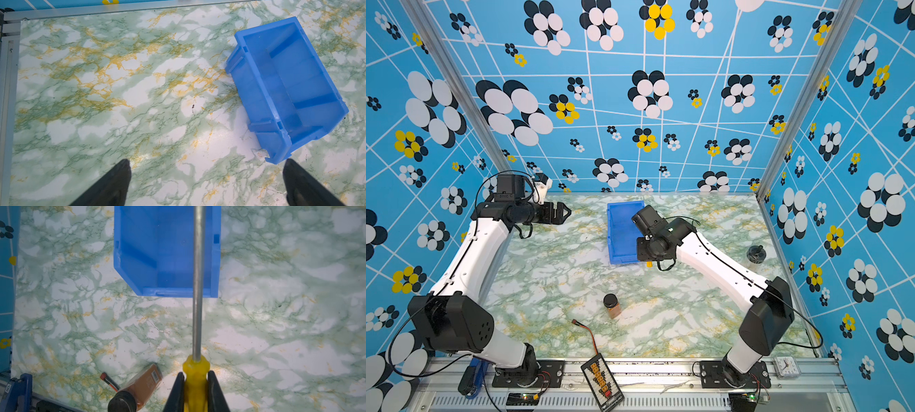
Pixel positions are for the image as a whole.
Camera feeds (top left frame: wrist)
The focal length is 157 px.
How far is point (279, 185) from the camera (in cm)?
34.0
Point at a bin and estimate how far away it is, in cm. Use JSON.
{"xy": [284, 83], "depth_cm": 40.4}
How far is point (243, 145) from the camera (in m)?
0.349
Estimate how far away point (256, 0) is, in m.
0.485
